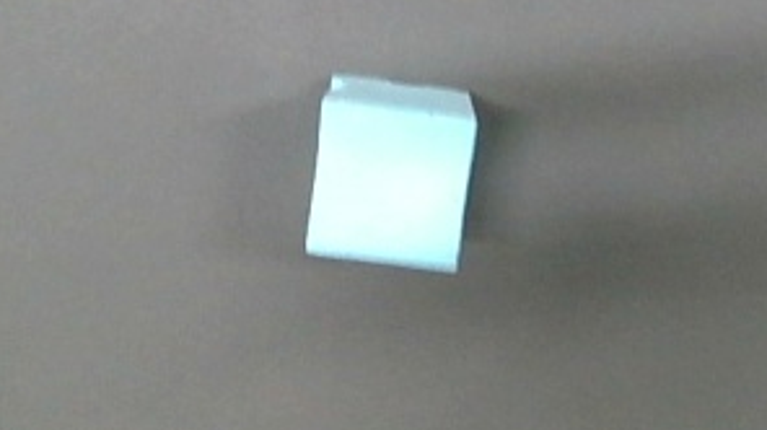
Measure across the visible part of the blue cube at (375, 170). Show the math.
True span ≈ 5.8 cm
Endpoints: (315, 163), (472, 183)
Span in pixels = √((472 - 315)² + (183 - 163)²) = 158 px
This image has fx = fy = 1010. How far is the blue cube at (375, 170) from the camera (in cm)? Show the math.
Depth = focal length × true span / span in pixels = 1010 × 5.8 / 158 = 37.1 cm
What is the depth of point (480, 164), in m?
0.43
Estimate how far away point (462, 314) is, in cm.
44.7
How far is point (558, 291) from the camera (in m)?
0.45
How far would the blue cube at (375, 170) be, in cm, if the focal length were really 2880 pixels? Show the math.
Depth = focal length × true span / span in pixels = 2880 × 5.8 / 158 = 105.7 cm
